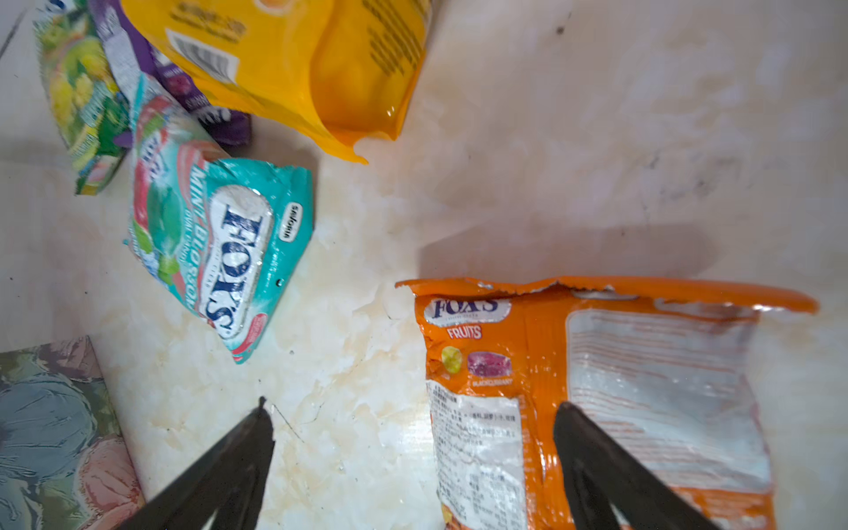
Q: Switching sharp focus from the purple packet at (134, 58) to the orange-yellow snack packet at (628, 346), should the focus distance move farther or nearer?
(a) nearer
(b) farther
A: (a)
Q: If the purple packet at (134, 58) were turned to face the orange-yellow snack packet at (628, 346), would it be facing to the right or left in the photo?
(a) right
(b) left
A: (a)
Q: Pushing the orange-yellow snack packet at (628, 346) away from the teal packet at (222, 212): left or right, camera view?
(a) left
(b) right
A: (b)
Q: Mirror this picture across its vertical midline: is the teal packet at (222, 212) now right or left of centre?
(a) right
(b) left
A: (a)
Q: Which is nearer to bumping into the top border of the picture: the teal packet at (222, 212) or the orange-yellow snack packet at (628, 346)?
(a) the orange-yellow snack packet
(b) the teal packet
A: (b)
